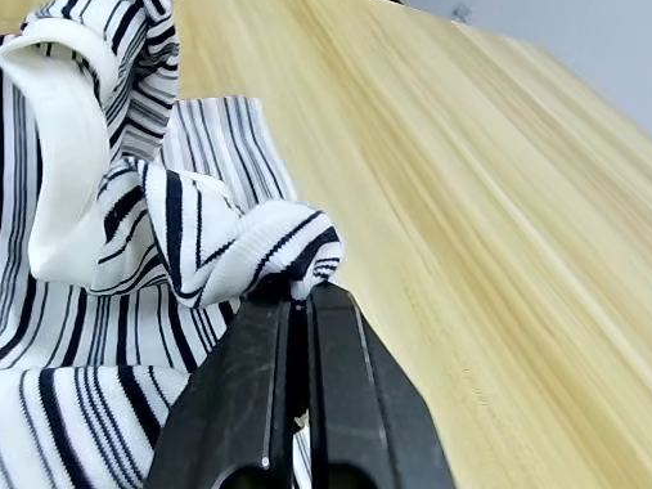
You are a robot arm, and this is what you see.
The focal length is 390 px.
far object point [331, 81] vs point [489, 115]	point [489, 115]
point [401, 337] ↔ point [489, 115] distance	406 mm
closest between point [401, 337] and point [395, 90]	point [401, 337]
lens-to-point [544, 171] distance	466 mm
